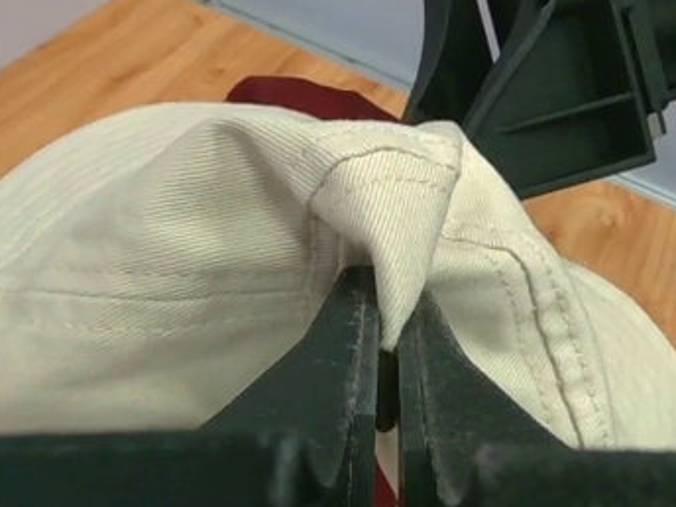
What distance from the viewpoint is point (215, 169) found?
0.467ft

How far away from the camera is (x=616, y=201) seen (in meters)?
0.766

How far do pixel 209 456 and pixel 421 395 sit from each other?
5.8 cm

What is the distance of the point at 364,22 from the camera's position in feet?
2.998

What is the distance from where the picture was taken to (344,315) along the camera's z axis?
118 mm

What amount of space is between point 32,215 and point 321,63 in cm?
69.1

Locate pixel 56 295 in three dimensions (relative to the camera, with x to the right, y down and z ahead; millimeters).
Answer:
(-52, 7, 161)

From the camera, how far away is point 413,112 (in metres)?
0.318

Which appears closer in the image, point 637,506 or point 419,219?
point 637,506

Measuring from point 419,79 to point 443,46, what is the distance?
0.016m

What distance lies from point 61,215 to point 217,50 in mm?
692

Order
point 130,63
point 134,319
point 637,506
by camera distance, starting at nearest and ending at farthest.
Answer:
point 637,506, point 134,319, point 130,63

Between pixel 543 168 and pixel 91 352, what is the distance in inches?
6.68

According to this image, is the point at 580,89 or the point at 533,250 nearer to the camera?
the point at 533,250

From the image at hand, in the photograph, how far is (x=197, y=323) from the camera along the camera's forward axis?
0.153 m

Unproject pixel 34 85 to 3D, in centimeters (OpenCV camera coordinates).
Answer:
(-26.8, -15.0, 76.0)

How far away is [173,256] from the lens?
149 mm

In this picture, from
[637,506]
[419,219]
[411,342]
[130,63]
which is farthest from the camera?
[130,63]

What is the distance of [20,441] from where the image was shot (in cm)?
3.6

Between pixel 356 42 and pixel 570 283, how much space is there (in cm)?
80.3

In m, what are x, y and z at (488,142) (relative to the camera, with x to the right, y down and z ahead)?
(0.049, -0.036, 0.270)

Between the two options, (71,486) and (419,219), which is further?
(419,219)

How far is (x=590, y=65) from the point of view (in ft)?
0.934
